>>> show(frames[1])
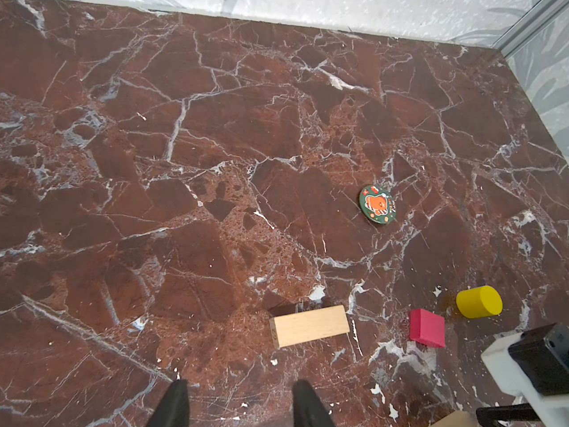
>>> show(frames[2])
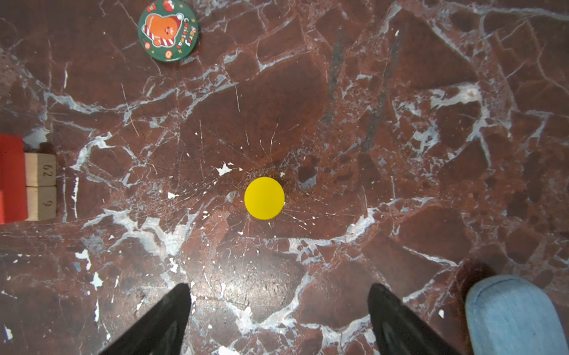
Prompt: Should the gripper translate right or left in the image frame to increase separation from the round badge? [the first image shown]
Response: left

